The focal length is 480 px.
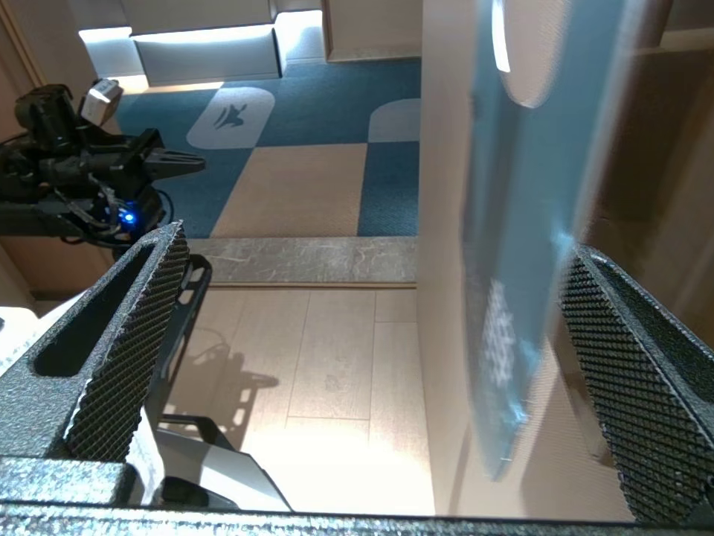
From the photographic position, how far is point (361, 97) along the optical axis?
2718 mm

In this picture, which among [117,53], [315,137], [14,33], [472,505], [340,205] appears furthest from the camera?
[117,53]

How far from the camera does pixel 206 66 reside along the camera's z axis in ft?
9.993

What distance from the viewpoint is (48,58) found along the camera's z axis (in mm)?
1156

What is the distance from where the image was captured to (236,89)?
3045mm

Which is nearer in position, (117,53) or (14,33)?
(14,33)

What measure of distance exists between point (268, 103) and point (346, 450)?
2.255m

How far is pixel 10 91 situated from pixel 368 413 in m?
1.149

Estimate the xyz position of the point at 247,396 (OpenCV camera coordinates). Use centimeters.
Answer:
(-28.5, 33.1, 122.6)

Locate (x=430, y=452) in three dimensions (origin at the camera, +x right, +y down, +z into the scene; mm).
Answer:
(153, 390, 1027)

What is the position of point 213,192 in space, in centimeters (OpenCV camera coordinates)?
(-62.4, -32.7, 204.2)

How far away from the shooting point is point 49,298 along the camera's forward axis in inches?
62.68

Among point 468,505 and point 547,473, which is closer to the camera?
point 547,473

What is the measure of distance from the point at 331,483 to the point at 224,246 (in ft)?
3.173

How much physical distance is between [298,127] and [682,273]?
250.9 centimetres

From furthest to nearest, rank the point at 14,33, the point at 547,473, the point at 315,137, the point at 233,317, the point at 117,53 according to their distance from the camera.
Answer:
the point at 117,53 → the point at 315,137 → the point at 233,317 → the point at 14,33 → the point at 547,473

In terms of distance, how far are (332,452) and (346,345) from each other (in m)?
0.315

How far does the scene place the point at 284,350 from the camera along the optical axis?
132.9 cm

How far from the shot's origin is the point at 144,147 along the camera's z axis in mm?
574

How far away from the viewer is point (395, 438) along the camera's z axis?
1.104m

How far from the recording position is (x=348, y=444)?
1101mm

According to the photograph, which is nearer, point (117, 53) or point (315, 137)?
point (315, 137)

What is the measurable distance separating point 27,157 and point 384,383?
0.916m
